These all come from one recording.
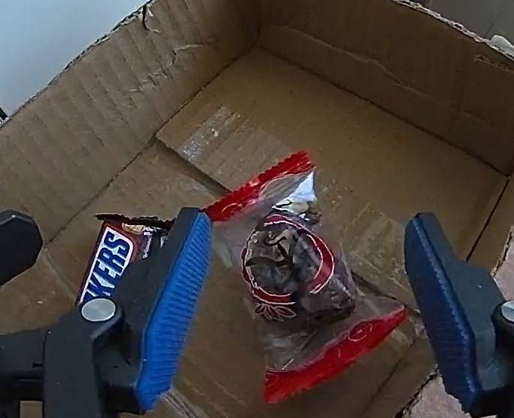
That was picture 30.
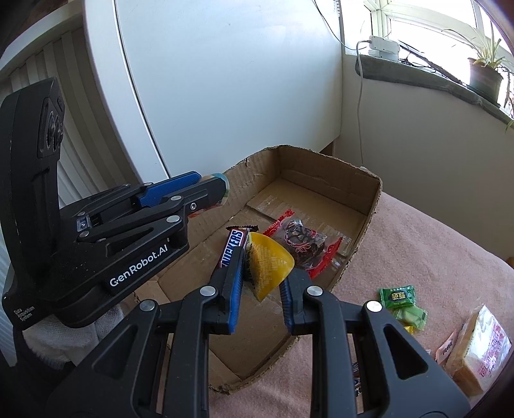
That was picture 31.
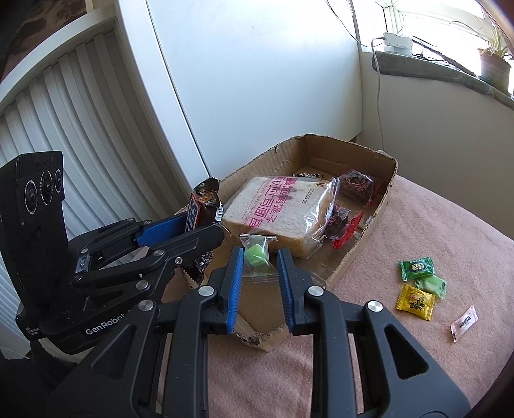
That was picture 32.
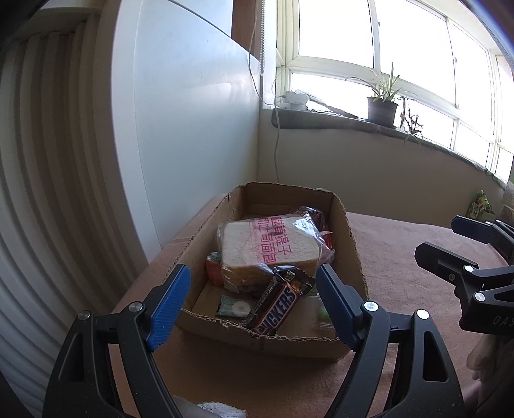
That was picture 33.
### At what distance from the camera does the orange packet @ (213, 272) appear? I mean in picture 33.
The range from the camera to the orange packet @ (213, 272) is 21.4 cm.

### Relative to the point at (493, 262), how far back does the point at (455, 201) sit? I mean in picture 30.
Along the optical axis, the point at (455, 201) is offset behind the point at (493, 262) by 7.1 cm.

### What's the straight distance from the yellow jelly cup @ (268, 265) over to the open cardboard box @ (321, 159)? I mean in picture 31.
The distance of the yellow jelly cup @ (268, 265) from the open cardboard box @ (321, 159) is about 19.5 cm.

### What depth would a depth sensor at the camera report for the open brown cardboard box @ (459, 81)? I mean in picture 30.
From where the picture was taken, the open brown cardboard box @ (459, 81) is about 16.8 cm away.

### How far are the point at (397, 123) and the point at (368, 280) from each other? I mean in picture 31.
The real-world distance between the point at (397, 123) and the point at (368, 280) is approximately 54.9 cm.

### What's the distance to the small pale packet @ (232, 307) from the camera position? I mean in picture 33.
The z-distance from the camera to the small pale packet @ (232, 307) is 18.7 cm.

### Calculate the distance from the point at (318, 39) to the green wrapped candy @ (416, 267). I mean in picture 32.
The distance from the point at (318, 39) to the green wrapped candy @ (416, 267) is 50.6 cm.

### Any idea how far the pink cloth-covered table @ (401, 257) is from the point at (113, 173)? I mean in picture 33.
Measured point to point, the pink cloth-covered table @ (401, 257) and the point at (113, 173) are 42.7 cm apart.

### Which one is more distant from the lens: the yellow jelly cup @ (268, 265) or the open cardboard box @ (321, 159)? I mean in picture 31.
As for the yellow jelly cup @ (268, 265) and the open cardboard box @ (321, 159), the farther away is the open cardboard box.

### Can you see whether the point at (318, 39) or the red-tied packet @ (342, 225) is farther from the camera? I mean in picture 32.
Between the red-tied packet @ (342, 225) and the point at (318, 39), the one that lies farther from the camera is the point at (318, 39).

